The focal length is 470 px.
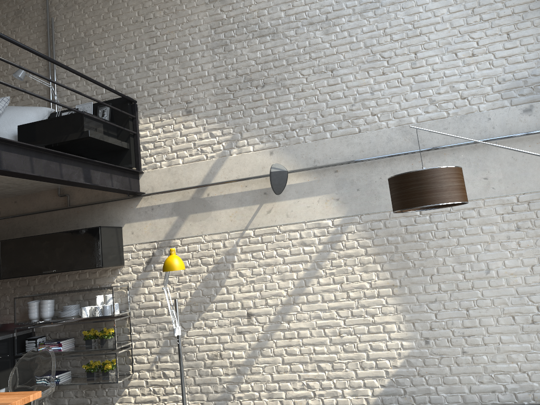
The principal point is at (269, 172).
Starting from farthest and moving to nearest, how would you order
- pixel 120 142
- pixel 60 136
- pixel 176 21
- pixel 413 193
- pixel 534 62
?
pixel 176 21 > pixel 120 142 > pixel 60 136 > pixel 534 62 > pixel 413 193

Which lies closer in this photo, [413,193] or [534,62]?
[413,193]

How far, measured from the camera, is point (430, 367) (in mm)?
4103

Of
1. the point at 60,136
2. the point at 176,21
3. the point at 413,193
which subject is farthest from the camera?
the point at 176,21

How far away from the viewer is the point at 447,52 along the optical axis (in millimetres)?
4415

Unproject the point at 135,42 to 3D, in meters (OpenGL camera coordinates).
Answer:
(-1.57, 1.50, -5.44)

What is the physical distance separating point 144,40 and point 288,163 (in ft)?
7.51

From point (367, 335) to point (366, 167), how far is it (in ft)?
5.12

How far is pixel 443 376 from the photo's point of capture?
4071mm

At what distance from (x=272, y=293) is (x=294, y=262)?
1.24 feet

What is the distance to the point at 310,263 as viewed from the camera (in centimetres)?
452

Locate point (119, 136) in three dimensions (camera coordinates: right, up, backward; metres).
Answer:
(-1.67, 0.39, -5.19)

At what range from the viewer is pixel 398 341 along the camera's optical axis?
420 cm

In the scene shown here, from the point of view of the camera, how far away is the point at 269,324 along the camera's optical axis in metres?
4.56

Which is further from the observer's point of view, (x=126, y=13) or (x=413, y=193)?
(x=126, y=13)

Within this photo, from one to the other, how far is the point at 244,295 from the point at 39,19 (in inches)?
170

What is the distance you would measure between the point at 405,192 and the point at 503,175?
4.20ft

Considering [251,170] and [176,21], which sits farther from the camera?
[176,21]

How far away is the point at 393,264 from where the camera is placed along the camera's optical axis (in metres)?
4.30

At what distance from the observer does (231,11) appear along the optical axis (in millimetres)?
5128

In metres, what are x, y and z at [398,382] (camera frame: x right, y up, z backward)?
(1.15, -1.87, -4.15)

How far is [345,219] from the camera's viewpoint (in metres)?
4.48

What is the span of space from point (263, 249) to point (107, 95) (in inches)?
102
